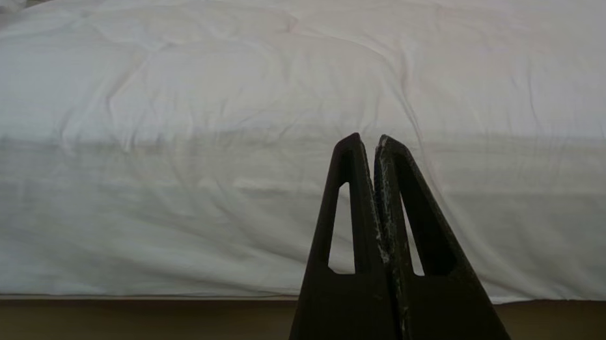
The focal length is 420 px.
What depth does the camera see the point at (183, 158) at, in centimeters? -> 43 cm.
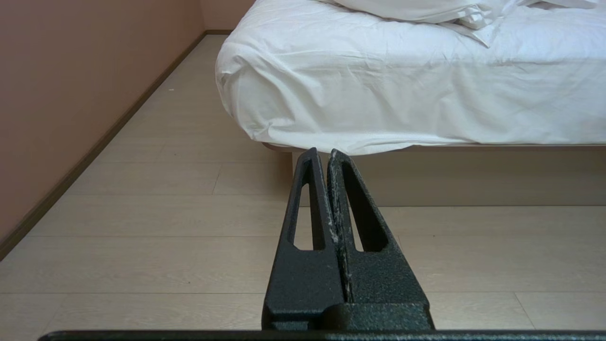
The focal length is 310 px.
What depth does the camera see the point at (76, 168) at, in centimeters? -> 119 cm.
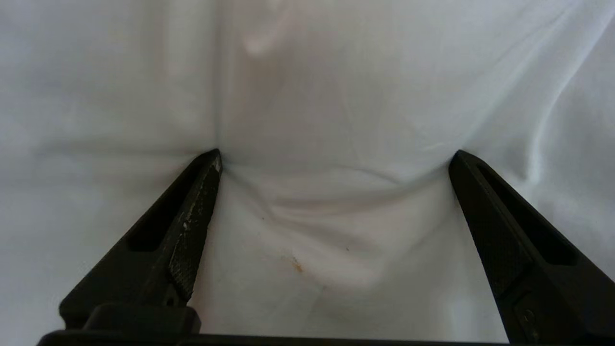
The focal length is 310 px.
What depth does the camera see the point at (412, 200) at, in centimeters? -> 13 cm.
